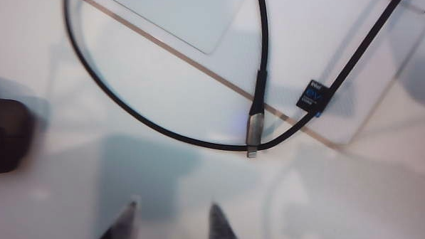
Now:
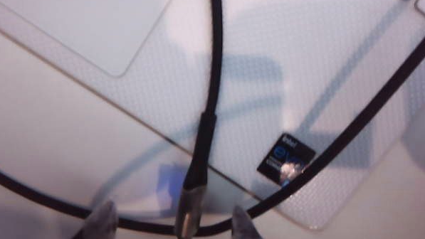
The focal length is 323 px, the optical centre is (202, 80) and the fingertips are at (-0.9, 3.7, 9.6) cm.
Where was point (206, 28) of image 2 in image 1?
[257, 22]
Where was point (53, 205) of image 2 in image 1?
[171, 135]
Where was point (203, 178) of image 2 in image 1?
[261, 108]
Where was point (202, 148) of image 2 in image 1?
[259, 91]
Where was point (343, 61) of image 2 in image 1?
[345, 33]
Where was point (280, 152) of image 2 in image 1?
[310, 93]
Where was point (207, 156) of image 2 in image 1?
[262, 96]
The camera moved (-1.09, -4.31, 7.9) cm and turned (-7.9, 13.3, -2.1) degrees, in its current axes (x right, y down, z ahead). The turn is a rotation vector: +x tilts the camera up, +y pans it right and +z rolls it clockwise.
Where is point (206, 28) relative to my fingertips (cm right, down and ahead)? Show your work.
Same point in image 1: (257, 22)
Lens distortion: small
With the camera's turn undone = (257, 22) rotated by (7.9, -13.3, 2.1) degrees = (185, -24)
Disparity in y = -24 - 28 = -52 px
Pixels from centre = -24 - 80 = -104 px
Depth = (focal length * move down - pixels from centre * move ahead) / disparity = (323 * (-4.31) - (-104) * 7.9) / (-52) = (-1392.13 - (-821.6)) / (-52) = -570.53 / (-52) = 11.0 cm
Right of the camera = (x - centre x) * depth / focal length = (206 - 202) * 11.0 / 323 = 0.1 cm
Down from the camera = (y - centre y) * depth / focal length = (28 - 80) * 11.0 / 323 = -1.8 cm
From the fingertips = (right, down, depth) - fingertips = (0.1, -1.8, 11.0) - (-0.9, 3.7, 9.6) = (1.0, -5.5, 1.4) cm
If I closed now, would that point be between the fingertips? no
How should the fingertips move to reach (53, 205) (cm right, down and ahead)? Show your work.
Same point in image 1: (171, 135)
Lens distortion: small
With the camera's turn undone = (171, 135) rotated by (7.9, -13.3, 2.1) degrees = (92, 89)
Disparity in y = 89 - 205 = -116 px
Pixels from centre = 89 - 80 = 9 px
Depth = (focal length * move down - pixels from centre * move ahead) / disparity = (323 * (-4.31) - 9 * 7.9) / (-116) = (-1392.13 - 71.1) / (-116) = -1463.23 / (-116) = 12.6 cm
Right of the camera = (x - centre x) * depth / focal length = (53 - 202) * 12.6 / 323 = -5.8 cm
Down from the camera = (y - centre y) * depth / focal length = (205 - 80) * 12.6 / 323 = 4.9 cm
From the fingertips = (right, down, depth) - fingertips = (-5.8, 4.9, 12.6) - (-0.9, 3.7, 9.6) = (-4.9, 1.2, 3.0) cm
If I closed now, would that point be between the fingertips? no
